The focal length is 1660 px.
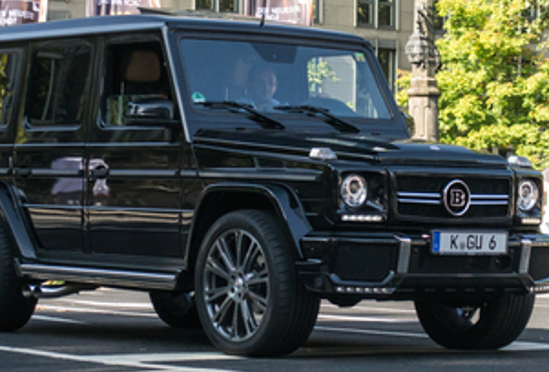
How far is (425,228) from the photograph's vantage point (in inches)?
387

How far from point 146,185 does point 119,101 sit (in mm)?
712

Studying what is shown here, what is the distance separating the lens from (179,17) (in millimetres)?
10981

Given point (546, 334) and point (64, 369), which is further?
point (546, 334)

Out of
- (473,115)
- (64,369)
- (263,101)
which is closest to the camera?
(64,369)

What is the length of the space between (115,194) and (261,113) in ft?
3.76

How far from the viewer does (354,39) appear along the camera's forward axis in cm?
1182

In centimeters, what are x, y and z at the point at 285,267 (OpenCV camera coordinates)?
(6, 47, 956)

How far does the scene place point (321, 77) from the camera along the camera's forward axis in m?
11.4

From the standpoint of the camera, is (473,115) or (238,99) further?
(473,115)

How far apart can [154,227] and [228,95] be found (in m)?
0.97

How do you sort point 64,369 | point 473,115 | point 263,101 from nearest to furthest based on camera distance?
point 64,369, point 263,101, point 473,115

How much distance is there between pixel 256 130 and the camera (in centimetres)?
1045

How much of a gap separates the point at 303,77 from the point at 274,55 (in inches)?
9.6

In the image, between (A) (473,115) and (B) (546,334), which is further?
(A) (473,115)

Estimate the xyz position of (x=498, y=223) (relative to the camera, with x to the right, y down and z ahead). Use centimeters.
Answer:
(138, 23, 1013)

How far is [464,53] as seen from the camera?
5387 centimetres

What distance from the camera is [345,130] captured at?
10.9 meters

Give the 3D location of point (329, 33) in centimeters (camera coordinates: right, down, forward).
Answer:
(38, -107, 1158)

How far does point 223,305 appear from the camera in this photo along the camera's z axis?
396 inches

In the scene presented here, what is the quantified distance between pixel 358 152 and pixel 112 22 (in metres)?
2.40

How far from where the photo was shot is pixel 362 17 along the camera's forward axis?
60450mm

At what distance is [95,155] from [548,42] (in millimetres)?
28197
